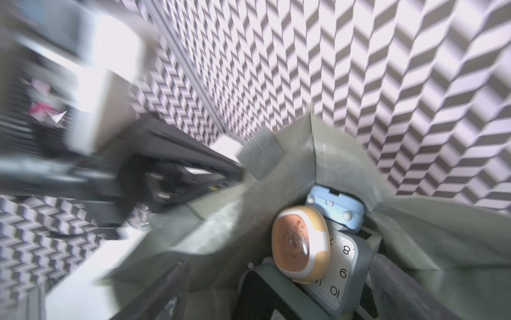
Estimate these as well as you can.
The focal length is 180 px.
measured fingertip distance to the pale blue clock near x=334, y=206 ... 5.1 in.
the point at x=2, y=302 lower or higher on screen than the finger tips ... Lower.
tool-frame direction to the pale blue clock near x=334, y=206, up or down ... Down.
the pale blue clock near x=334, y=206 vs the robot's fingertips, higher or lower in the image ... Higher.
